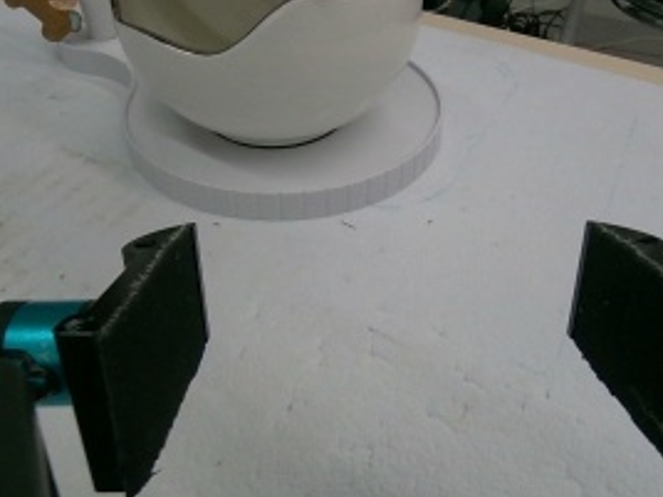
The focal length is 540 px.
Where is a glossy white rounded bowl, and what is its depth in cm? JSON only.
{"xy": [270, 92], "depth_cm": 20.8}
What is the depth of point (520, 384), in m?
0.186
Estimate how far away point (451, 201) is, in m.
0.253
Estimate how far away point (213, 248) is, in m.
0.227
